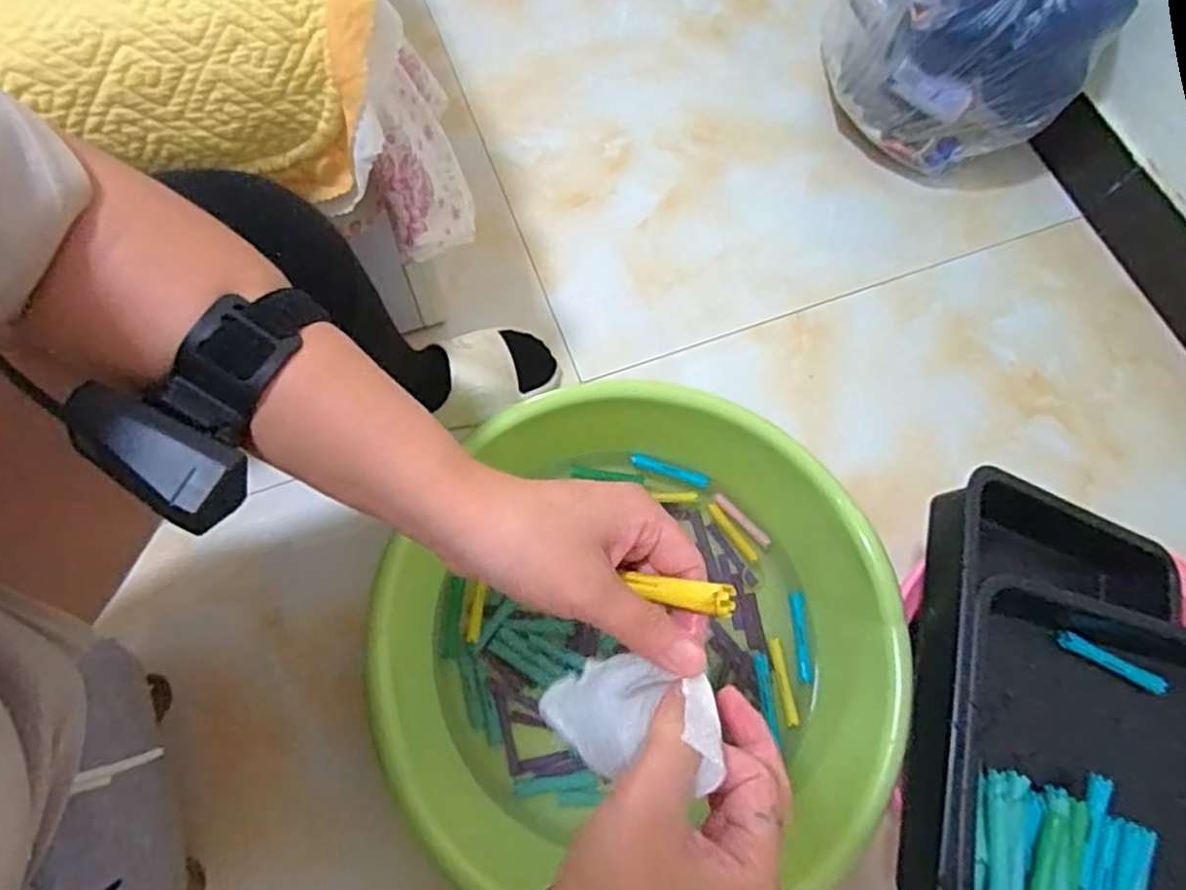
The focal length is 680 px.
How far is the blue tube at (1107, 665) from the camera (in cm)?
58.8
